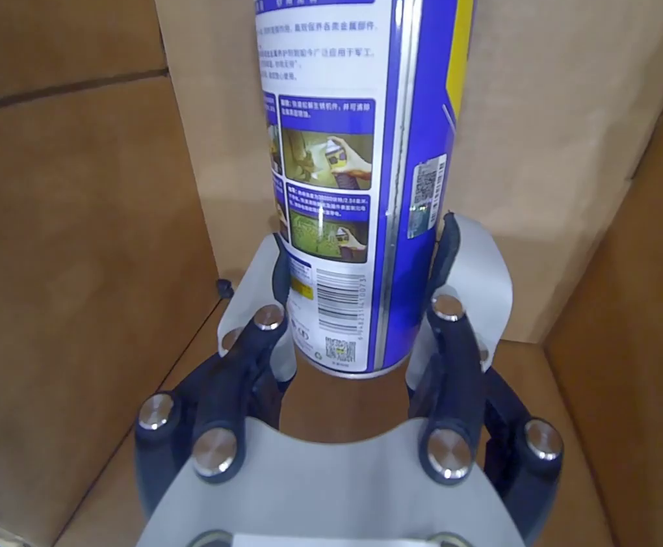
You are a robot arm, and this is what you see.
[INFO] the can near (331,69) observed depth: 0.066 m.
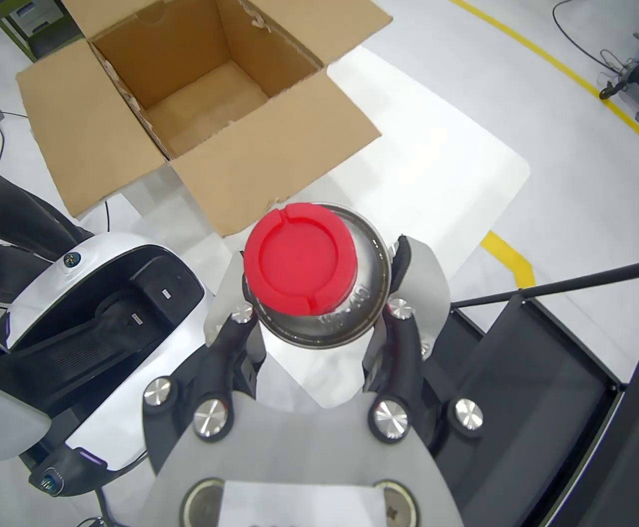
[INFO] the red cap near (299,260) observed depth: 0.083 m.
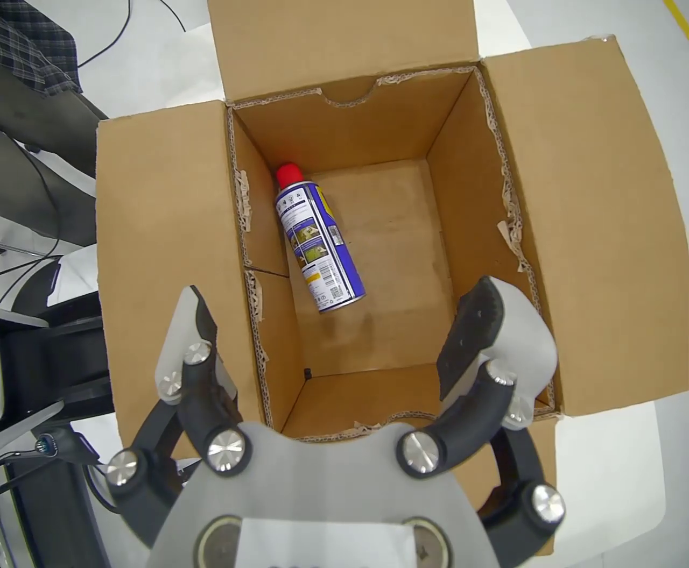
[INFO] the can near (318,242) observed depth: 0.298 m.
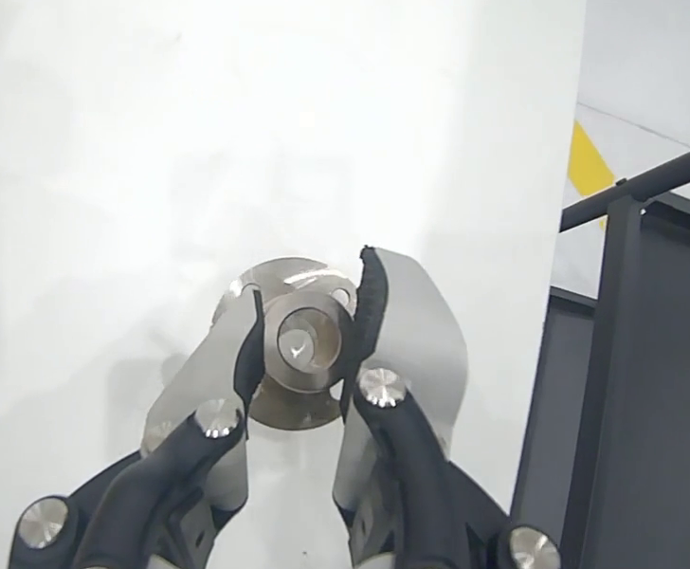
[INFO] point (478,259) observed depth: 0.195 m.
